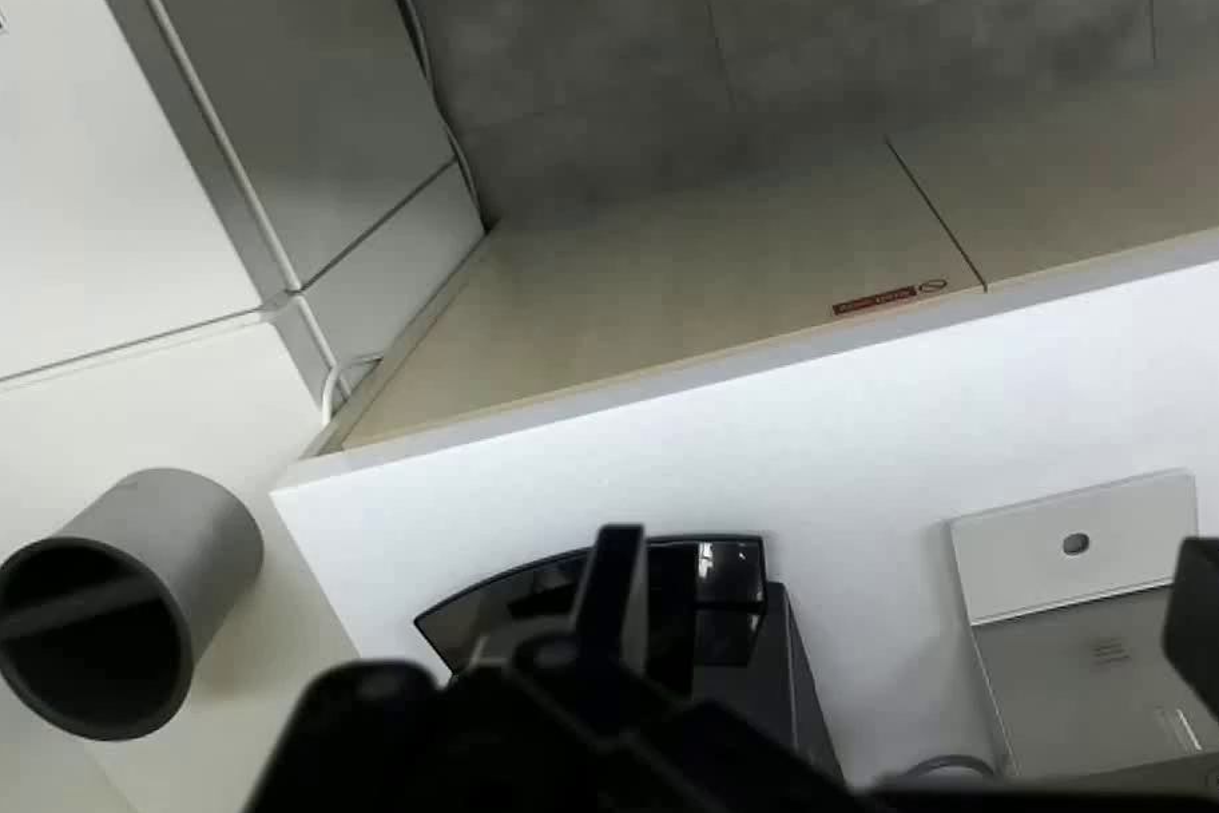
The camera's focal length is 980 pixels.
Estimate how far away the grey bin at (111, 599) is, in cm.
78.6
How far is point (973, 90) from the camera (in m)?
1.28
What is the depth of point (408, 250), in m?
1.09
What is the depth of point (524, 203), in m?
1.37
